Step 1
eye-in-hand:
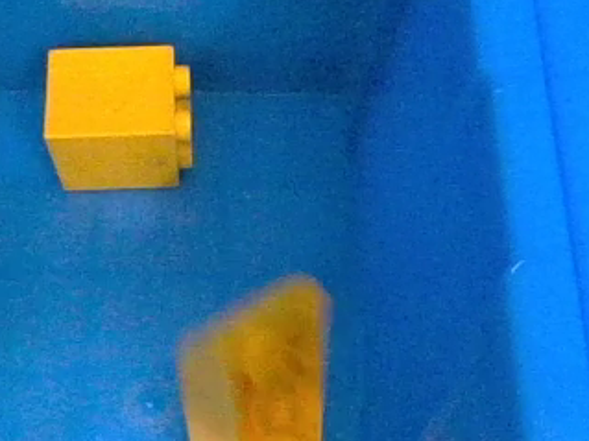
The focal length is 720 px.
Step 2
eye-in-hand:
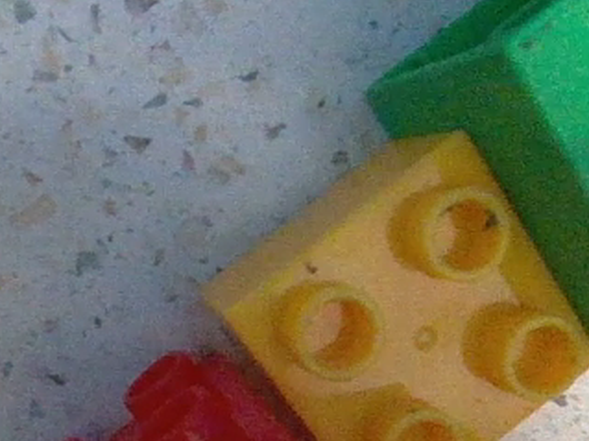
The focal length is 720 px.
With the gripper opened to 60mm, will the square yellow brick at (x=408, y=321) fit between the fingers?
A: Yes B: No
A
